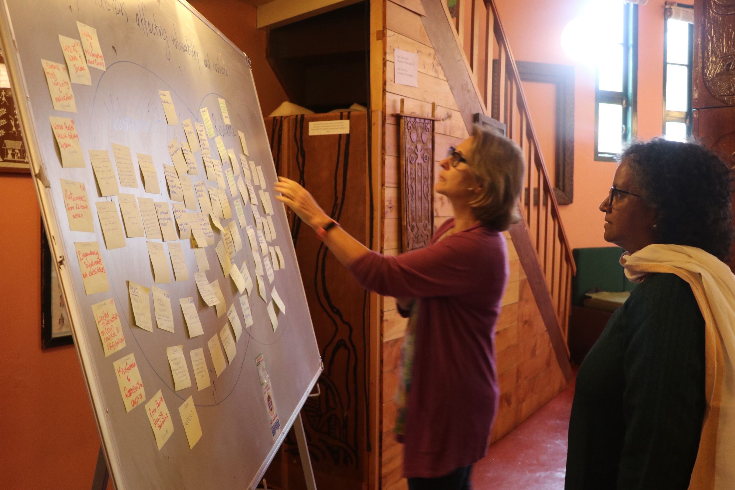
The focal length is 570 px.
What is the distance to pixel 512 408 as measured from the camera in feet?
12.6

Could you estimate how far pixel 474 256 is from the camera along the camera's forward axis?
153 cm

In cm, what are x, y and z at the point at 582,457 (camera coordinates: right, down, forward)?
(47, 46, 126)

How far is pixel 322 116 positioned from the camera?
2.81m

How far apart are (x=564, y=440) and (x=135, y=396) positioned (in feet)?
10.9

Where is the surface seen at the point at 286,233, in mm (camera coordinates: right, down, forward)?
(-295, -43, 2078)

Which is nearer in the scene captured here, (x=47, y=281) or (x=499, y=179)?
(x=499, y=179)

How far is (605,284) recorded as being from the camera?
19.0ft

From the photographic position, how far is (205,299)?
1.25m

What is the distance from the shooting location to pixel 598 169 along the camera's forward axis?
611 centimetres

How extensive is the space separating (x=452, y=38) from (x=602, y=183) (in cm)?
360

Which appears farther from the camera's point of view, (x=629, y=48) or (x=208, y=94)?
(x=629, y=48)

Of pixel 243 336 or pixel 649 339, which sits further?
pixel 243 336

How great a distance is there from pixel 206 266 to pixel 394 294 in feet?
1.61

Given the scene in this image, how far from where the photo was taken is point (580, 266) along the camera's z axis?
222 inches

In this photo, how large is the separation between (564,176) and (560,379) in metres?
2.12

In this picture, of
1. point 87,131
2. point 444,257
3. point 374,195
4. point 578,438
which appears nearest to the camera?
point 87,131

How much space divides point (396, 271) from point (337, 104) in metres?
1.84

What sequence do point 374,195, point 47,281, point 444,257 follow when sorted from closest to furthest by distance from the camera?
point 444,257 → point 47,281 → point 374,195

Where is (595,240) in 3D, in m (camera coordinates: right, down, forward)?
(2.42, -0.05, 6.14)

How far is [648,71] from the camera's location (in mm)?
6335

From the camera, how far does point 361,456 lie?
9.03 feet

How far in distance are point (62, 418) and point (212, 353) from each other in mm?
1527
